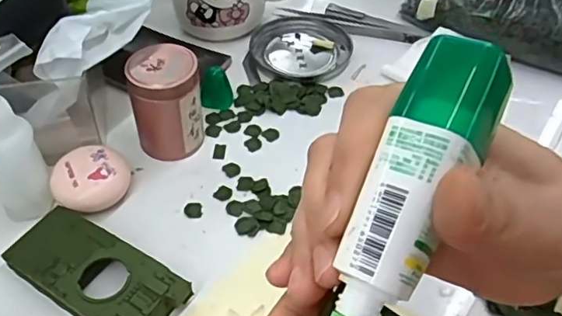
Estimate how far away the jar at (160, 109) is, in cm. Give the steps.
Edge pixels: (157, 43), (177, 161)
Real size across the line of sight ~ 7.7 cm
Size in the image = sqrt((177 - 157)**2 + (161 - 43)**2) = 120 px
Focal length ~ 560 px
Depth = focal length * real size / size in the image = 560 * 7.7 / 120 = 35.9 cm
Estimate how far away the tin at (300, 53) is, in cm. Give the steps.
Edge pixels: (249, 44), (352, 52)
Real size across the line of sight ~ 8.3 cm
Size in the image = sqrt((352 - 249)**2 + (52 - 44)**2) = 103 px
Depth = focal length * real size / size in the image = 560 * 8.3 / 103 = 45.1 cm
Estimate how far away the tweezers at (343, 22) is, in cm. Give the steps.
Edge pixels: (281, 7), (415, 40)
Real size across the line of sight ~ 11.4 cm
Size in the image = sqrt((415 - 281)**2 + (40 - 7)**2) = 138 px
Depth = focal length * real size / size in the image = 560 * 11.4 / 138 = 46.3 cm
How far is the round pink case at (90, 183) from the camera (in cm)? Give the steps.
Edge pixels: (50, 179), (131, 179)
Real size across the line of sight ~ 5.1 cm
Size in the image = 131 - 50 = 81 px
Depth = focal length * real size / size in the image = 560 * 5.1 / 81 = 35.3 cm
